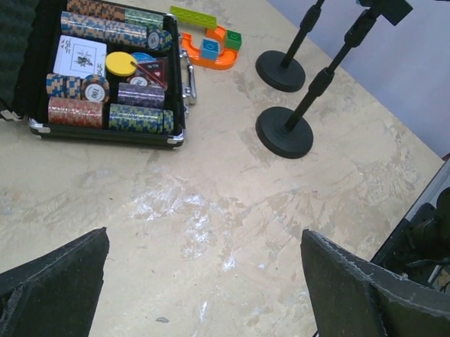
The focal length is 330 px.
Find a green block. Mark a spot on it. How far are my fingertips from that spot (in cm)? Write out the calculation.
Where the fingertips would meet: at (204, 235), depth ≈ 14.8 cm
Green block: at (193, 17), depth ≈ 65.1 cm
Ahead = object depth − fingertip depth = 65.1 − 14.8 = 50.3 cm
Right of the fingertips ≈ -4.9 cm
Down from the fingertips ≈ -35.1 cm
Straight-line distance = √(ahead² + right² + down²) = √(50.3² + (-4.9)² + (-35.1)²) = 61.5 cm
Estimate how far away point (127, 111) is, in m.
0.459
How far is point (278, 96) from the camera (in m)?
0.651
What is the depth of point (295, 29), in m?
0.809
